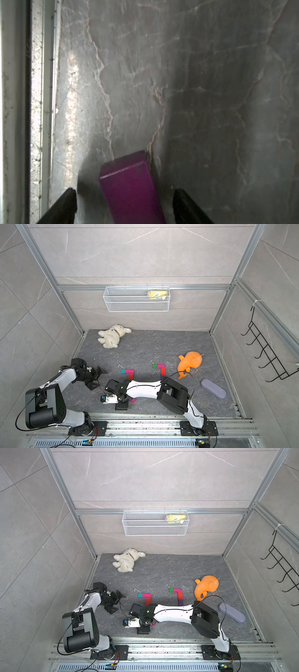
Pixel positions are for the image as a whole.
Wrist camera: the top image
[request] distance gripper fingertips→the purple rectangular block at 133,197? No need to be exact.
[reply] Approx. 1 centimetre
